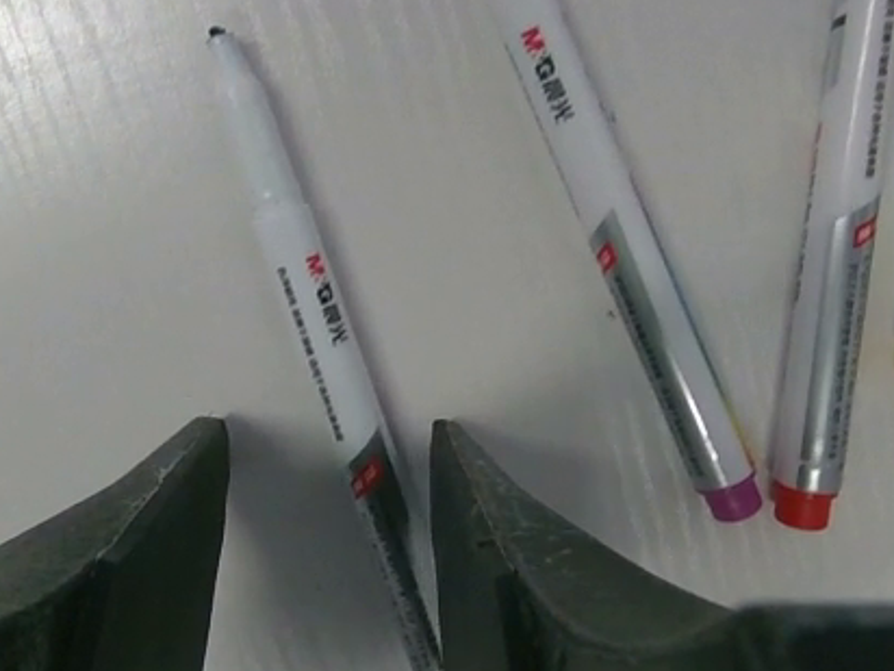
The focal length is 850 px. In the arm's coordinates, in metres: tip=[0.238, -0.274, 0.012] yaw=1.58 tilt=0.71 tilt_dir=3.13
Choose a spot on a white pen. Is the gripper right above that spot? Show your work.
White pen: at (543, 48)
Where the gripper would land: (371, 443)
Gap right in the image ≈ 0.027 m
Gap up in the image ≈ 0.066 m
Image right, in the arm's axes = (cos(yaw), sin(yaw)) = (cos(1.58), sin(1.58)) = (-0.009, 1.000)
Image up, in the arm's axes = (-sin(yaw), cos(yaw)) = (-1.000, -0.009)
Move = gap right · image right + gap up · image up = 0.027 · (-0.009, 1.000) + 0.066 · (-1.000, -0.009) = (-0.066, 0.026) m
Goal = tip + move = (0.238, -0.274) + (-0.066, 0.026) = (0.172, -0.248) m
Length of the move = √((-0.066)² + 0.026²) = 0.071 m
Lined up (within 0.02 m)? 0.071 ≥ 0.02, so no
